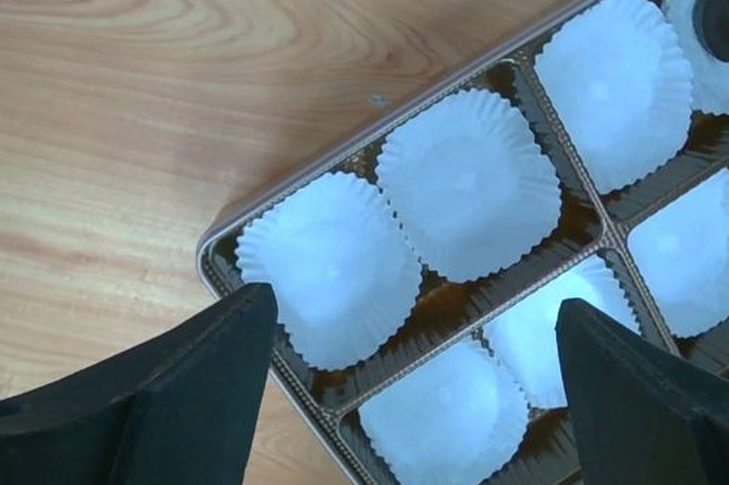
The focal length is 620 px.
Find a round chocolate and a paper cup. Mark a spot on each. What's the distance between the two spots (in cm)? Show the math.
Round chocolate: pixel (722, 7), depth ~ 30.3 cm
Paper cup: pixel (467, 177), depth ~ 31.2 cm
Difference across the image ~ 15.0 cm
Depth difference = 31.2 - 30.3 = 0.9 cm
Straight-line distance = sqrt(difference across the image**2 + depth difference**2) = sqrt(15.0**2 + 0.9**2) = 15.0 cm
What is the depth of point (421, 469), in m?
0.331
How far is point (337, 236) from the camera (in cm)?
30.6
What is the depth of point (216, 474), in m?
0.109
